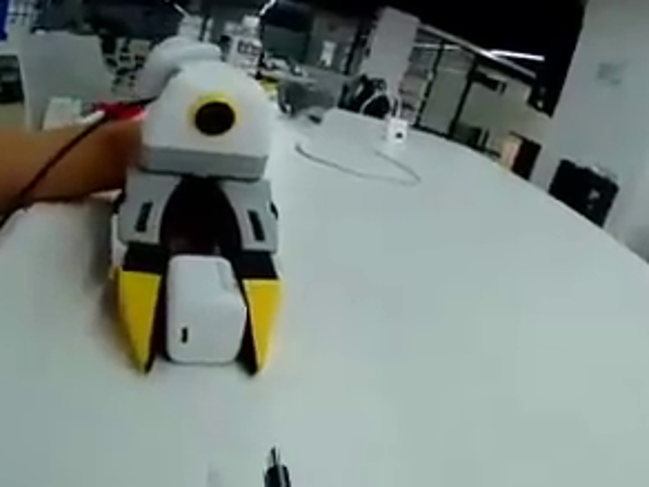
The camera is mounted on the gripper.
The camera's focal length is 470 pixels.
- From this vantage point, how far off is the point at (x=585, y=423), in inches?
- 10.0 inches.
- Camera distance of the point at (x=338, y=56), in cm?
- About 633.2 centimetres from the camera.
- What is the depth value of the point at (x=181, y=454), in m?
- That's 0.158 metres.
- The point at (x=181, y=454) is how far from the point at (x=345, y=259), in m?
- About 0.246 metres.
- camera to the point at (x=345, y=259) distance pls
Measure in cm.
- The camera is 38.4 centimetres from the point at (x=345, y=259).
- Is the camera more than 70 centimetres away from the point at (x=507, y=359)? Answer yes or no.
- No.
